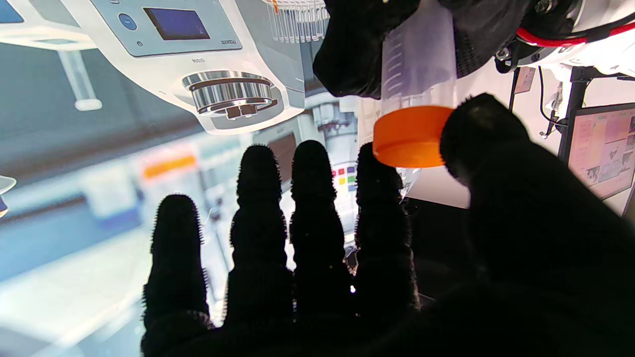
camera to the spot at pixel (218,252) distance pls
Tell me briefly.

The depth of the spot at pixel (218,252) is 70.9cm.

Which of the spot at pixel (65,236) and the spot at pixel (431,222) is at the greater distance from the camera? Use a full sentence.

Of the spot at pixel (65,236) and the spot at pixel (431,222), the more distant from the viewpoint is the spot at pixel (431,222).

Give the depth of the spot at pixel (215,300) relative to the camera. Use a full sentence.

In this image, the depth of the spot at pixel (215,300) is roughly 70.6cm.

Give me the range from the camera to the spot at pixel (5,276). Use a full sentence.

Measured from the camera, the spot at pixel (5,276) is 39.7cm away.

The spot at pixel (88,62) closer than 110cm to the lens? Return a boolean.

True

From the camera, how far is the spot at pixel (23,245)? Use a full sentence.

Along the camera's viewing axis, the spot at pixel (23,245) is 41.1cm out.

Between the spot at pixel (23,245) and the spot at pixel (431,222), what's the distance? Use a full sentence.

The Euclidean distance from the spot at pixel (23,245) to the spot at pixel (431,222) measures 393.0cm.

